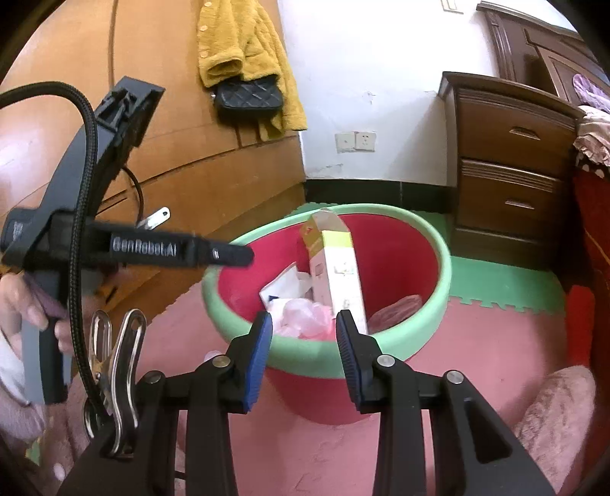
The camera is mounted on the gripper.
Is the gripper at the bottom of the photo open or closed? The gripper is open, with a gap between its two fingers.
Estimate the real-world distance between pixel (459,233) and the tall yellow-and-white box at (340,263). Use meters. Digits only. 0.48
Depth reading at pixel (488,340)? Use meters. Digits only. 0.34
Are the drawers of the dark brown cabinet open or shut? They are shut.
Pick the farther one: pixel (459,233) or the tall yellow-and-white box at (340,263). pixel (459,233)
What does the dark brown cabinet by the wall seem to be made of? It seems to be made of wood.
